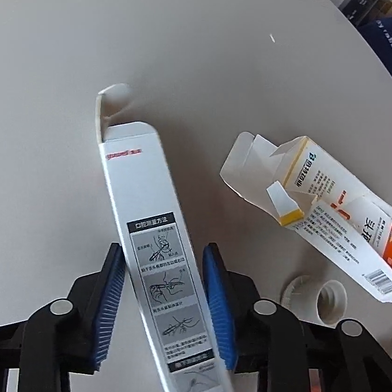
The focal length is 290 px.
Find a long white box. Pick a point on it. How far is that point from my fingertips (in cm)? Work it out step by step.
Where the fingertips would meet: pixel (164, 264), depth: about 13.1 cm
Long white box: pixel (145, 190), depth: about 11.6 cm
Forward = object depth - fingertip depth = 11.6 - 13.1 = -1.5 cm
Right of the fingertips: about -0.8 cm
Down from the fingertips: about -3.4 cm
Total distance = sqrt(forward^2 + right^2 + down^2) = sqrt((-1.5)^2 + (-0.8)^2 + (-3.4)^2) = 3.8 cm
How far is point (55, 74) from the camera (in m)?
0.151
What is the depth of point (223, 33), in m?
0.197
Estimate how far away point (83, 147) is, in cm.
14.1
